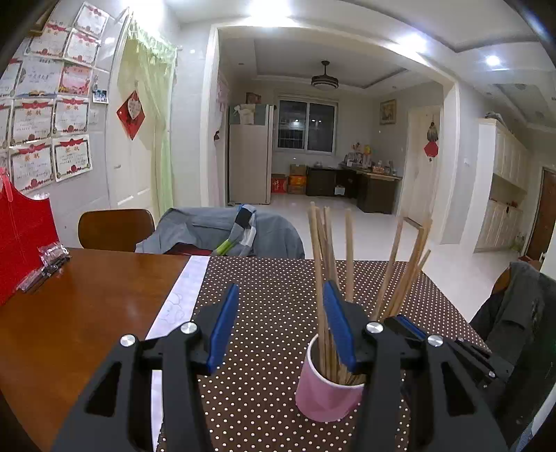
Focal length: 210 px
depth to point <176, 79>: 155.7 cm
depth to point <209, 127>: 193.7 cm
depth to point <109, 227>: 64.5 cm
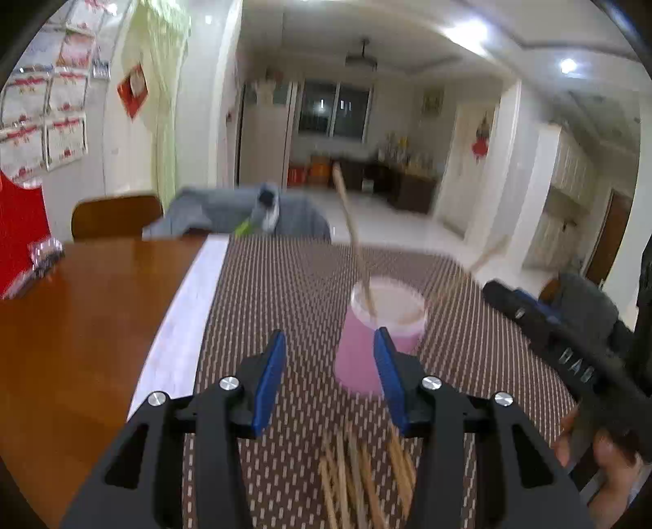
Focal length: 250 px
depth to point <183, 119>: 153.6 cm
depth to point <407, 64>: 301.2 cm
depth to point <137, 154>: 123.9 cm
